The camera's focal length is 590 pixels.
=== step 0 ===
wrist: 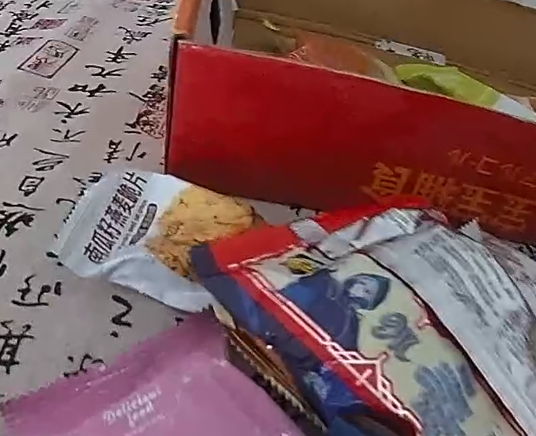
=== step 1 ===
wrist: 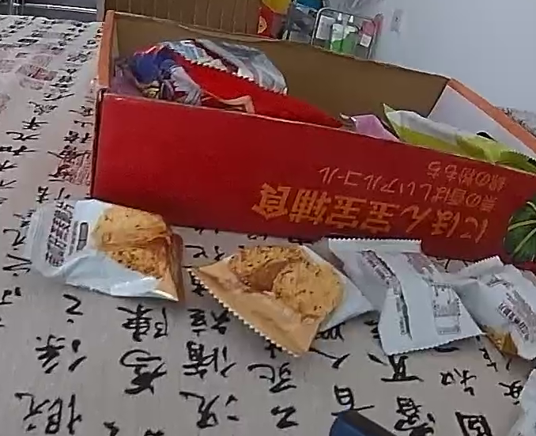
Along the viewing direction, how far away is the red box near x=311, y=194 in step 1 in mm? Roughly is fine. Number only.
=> 318
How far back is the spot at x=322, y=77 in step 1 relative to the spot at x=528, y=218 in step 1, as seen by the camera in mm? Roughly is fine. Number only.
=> 162
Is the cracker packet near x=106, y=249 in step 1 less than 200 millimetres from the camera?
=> no
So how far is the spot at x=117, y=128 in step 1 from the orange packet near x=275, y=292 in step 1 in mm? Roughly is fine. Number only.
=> 108
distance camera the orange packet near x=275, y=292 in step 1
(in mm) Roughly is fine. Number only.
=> 257
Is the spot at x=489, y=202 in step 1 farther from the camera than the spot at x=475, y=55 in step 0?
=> no
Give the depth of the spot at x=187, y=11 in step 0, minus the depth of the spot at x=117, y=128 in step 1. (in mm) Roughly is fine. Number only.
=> -45
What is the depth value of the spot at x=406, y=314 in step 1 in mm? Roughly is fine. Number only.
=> 281
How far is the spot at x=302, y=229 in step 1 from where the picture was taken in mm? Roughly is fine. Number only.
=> 330
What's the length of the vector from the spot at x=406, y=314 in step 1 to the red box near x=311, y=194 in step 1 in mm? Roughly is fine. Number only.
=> 82
